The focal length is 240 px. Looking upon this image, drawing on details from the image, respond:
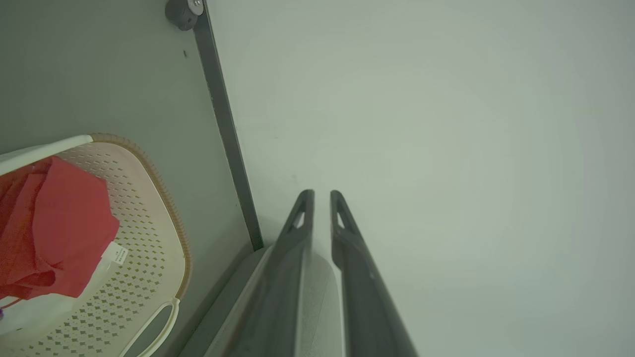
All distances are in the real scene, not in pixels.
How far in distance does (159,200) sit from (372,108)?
48.9cm

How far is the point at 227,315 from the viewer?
611 millimetres

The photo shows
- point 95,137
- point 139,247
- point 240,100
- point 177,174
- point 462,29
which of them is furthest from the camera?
point 240,100

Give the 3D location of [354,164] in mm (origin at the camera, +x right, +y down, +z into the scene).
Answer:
(98, -67, 674)

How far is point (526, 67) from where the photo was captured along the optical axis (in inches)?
18.93

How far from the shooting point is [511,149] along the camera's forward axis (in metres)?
0.561

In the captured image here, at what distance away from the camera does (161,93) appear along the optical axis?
20.34 inches

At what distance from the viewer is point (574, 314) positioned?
2.364ft

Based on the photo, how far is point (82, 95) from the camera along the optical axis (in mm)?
371

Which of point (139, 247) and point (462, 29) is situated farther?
point (462, 29)

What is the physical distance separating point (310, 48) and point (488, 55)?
0.380 metres

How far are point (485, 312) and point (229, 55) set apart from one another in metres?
1.126

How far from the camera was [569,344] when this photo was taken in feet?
2.573

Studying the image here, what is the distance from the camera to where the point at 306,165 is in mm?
710

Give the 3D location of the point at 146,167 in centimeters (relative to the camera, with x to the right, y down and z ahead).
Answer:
(-24.9, -3.1, 34.3)

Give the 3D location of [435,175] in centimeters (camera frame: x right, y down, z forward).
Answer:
(30.7, -3.5, 63.6)

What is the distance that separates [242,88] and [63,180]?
0.456 meters

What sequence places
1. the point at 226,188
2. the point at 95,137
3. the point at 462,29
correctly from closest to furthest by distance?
the point at 95,137 < the point at 462,29 < the point at 226,188

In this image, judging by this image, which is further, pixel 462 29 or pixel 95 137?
pixel 462 29

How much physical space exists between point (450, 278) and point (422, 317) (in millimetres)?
225

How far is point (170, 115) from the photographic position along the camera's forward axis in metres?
0.544

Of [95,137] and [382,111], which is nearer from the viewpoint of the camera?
[95,137]

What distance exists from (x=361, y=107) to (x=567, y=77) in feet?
1.385
